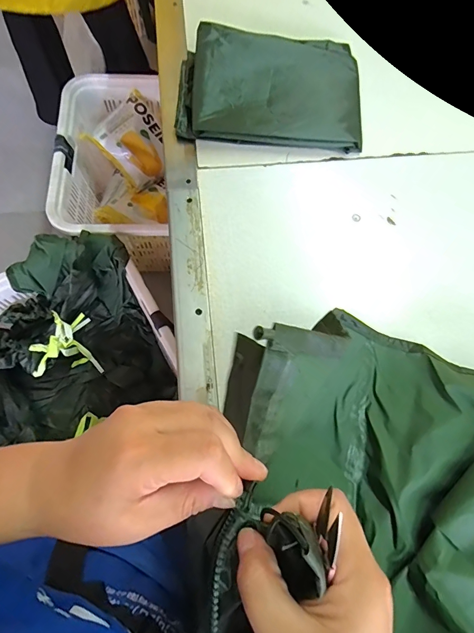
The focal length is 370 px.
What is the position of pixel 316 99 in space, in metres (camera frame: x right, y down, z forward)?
(0.133, -0.362, 0.615)

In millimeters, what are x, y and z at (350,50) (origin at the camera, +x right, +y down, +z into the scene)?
(206, -482, 669)

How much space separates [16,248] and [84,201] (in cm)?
62.4

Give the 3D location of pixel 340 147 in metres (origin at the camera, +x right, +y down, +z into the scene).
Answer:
(0.170, -0.278, 0.606)

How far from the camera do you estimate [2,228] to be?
5.310ft

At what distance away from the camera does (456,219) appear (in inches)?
22.59

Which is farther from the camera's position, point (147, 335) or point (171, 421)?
point (147, 335)

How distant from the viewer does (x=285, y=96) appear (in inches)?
23.93

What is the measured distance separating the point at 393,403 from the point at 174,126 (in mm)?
545

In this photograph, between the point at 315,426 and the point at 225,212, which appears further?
the point at 225,212

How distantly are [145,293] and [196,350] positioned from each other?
23.06 inches

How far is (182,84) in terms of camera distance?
64.3 centimetres

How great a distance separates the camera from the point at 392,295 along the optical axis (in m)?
0.570

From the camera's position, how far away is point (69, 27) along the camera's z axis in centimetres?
199.5

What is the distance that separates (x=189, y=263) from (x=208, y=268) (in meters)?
0.029

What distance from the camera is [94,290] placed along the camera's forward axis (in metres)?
1.113

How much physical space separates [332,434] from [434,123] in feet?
1.876

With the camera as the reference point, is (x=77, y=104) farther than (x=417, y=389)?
Yes

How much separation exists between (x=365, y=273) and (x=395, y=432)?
0.239m

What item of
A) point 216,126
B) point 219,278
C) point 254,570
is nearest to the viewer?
point 254,570

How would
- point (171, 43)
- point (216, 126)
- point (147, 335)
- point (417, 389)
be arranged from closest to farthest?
point (417, 389) → point (216, 126) → point (171, 43) → point (147, 335)

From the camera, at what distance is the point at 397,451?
1.434ft

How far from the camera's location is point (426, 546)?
391 mm
